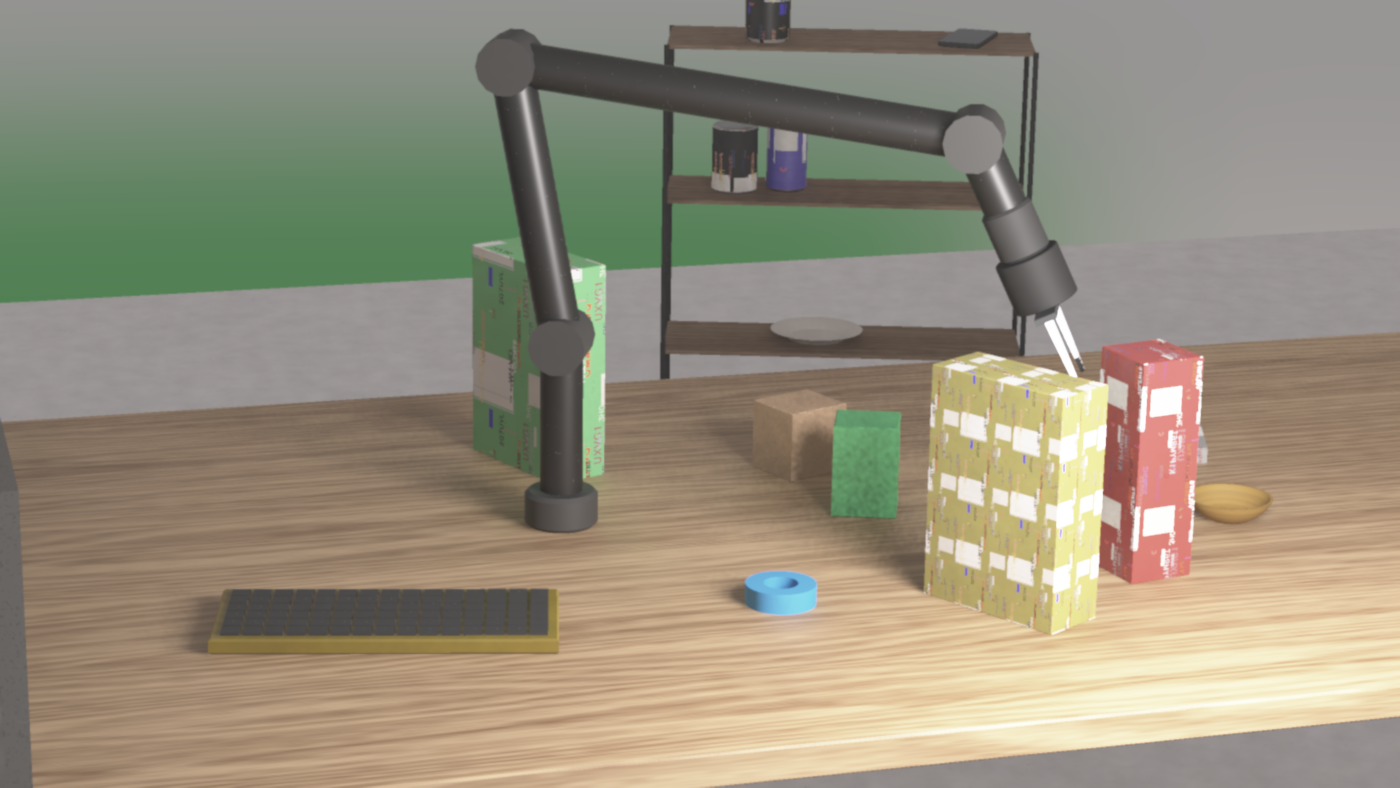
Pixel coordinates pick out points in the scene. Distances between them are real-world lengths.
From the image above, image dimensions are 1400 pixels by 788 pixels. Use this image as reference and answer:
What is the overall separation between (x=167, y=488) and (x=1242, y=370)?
1.27 metres

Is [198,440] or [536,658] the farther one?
[198,440]

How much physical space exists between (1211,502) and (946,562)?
40.0 centimetres

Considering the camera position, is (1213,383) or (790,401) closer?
(790,401)

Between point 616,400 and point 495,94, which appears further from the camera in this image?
point 616,400

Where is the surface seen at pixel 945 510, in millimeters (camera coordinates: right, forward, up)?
(222, 2776, -105)

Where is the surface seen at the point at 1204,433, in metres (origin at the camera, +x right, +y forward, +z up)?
(0.545, 3.317, -0.043)

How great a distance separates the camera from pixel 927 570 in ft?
9.21

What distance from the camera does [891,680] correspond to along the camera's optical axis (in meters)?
2.60

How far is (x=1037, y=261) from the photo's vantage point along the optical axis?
2.82 metres

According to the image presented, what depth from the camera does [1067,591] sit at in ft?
8.92

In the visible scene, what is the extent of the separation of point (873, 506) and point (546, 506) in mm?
325

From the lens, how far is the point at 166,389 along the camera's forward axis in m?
6.54

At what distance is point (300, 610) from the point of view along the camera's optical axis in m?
2.70

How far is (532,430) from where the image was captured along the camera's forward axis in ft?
10.24

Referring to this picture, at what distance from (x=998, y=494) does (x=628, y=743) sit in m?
0.46

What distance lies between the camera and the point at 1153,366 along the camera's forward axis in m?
2.79
